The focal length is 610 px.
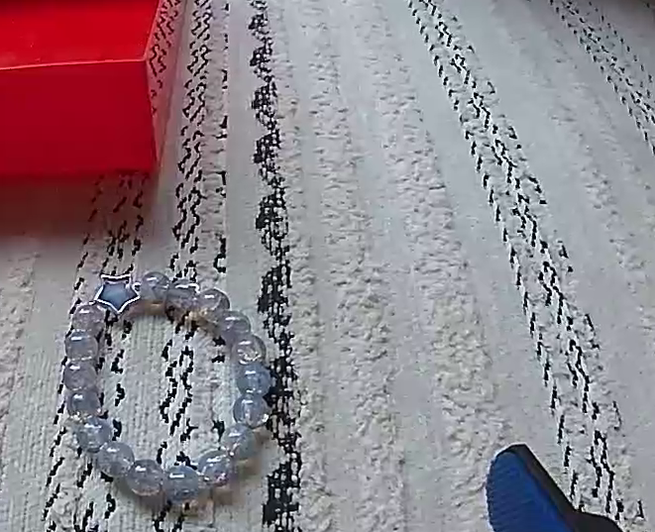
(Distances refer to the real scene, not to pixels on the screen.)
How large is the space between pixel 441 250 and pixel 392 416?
68 millimetres

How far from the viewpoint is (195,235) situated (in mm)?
209

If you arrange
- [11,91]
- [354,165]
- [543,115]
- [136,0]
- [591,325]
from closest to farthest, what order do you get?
[11,91] < [591,325] < [354,165] < [543,115] < [136,0]

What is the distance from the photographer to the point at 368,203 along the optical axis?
8.90 inches

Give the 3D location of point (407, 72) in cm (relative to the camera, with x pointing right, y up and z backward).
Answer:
(4.1, 9.3, -28.5)

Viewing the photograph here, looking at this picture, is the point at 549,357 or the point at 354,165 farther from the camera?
the point at 354,165

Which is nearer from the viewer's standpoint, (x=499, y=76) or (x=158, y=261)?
(x=158, y=261)

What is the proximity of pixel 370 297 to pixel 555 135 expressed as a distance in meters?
0.137

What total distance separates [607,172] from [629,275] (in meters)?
0.059

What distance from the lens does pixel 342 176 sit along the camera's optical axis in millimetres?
234

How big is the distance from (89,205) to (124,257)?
0.097ft

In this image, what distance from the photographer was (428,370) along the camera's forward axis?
186mm

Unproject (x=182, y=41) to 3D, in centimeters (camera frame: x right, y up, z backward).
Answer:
(-6.9, 11.2, -28.2)

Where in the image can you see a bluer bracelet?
[165,390]

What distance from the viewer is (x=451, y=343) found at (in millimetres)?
193

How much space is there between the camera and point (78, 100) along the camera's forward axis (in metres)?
0.187

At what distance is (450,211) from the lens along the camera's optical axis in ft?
0.752

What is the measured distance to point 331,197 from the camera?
226mm
